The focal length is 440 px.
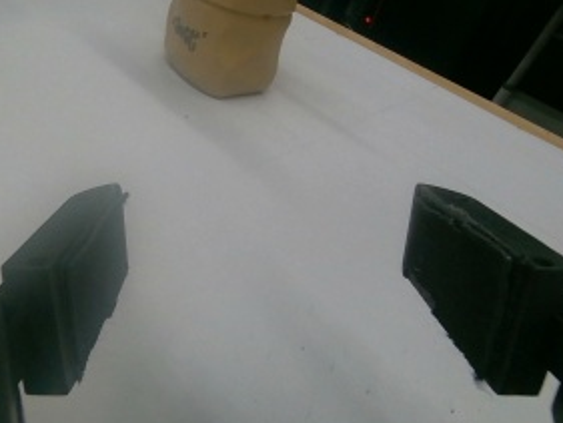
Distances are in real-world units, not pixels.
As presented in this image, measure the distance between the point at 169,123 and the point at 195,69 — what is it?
0.170 ft

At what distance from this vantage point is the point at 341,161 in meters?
0.27

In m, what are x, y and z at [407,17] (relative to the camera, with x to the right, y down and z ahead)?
(0.497, -0.774, 1.773)

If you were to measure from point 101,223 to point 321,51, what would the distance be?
1.233ft

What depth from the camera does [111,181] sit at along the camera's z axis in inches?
7.80

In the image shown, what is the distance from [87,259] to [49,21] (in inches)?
12.21

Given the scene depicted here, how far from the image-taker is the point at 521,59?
58.76 inches

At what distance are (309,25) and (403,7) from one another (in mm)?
1532

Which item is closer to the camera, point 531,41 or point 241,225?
point 241,225

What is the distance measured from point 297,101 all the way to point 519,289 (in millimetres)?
263

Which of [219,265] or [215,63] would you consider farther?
[215,63]

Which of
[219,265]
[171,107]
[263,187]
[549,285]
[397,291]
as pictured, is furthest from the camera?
[171,107]

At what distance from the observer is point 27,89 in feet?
0.76

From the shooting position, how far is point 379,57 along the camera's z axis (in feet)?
1.47

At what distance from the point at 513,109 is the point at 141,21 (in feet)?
5.04

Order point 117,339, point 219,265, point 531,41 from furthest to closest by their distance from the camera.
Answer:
point 531,41
point 219,265
point 117,339

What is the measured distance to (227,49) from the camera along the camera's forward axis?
10.45 inches

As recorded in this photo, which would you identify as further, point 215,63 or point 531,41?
point 531,41

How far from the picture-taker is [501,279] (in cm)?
7.7

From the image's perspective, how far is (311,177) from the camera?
0.25 meters

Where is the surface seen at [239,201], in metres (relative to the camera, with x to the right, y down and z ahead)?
(-0.021, -0.005, 0.216)

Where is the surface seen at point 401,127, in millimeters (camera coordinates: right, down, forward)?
(88, -63, 335)

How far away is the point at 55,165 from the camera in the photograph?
0.636 ft
